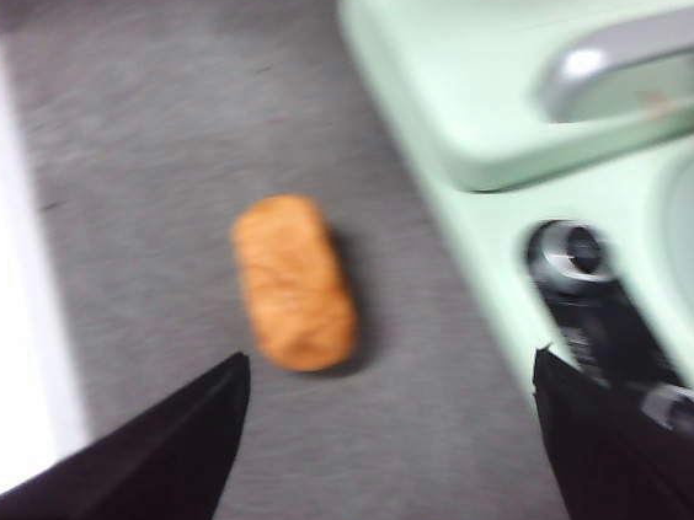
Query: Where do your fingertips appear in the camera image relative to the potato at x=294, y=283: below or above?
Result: below
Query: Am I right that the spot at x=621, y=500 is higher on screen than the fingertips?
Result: no
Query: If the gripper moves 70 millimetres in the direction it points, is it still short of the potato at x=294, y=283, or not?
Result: yes
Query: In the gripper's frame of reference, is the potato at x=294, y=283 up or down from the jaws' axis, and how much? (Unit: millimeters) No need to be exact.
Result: 47 down
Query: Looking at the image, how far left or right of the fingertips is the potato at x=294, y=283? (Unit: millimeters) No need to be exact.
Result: 48 to the left
